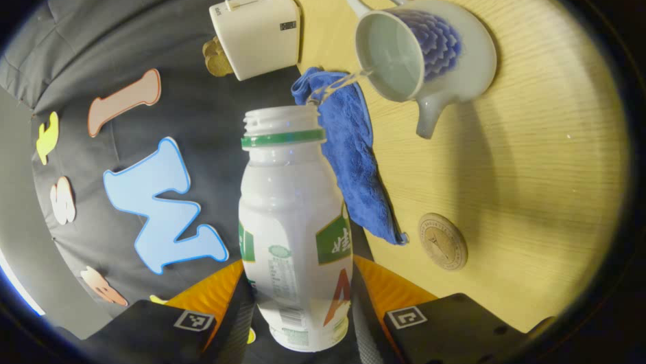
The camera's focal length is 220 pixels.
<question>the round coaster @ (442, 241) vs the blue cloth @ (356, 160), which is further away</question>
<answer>the blue cloth</answer>
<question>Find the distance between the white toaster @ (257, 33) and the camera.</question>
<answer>about 0.340m</answer>
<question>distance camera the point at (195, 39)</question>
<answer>about 0.445m</answer>
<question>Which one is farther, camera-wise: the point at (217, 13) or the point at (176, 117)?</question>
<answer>the point at (176, 117)</answer>
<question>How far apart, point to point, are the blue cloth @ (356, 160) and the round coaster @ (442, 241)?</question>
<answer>about 0.203m</answer>
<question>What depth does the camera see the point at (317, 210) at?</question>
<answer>about 0.090m</answer>
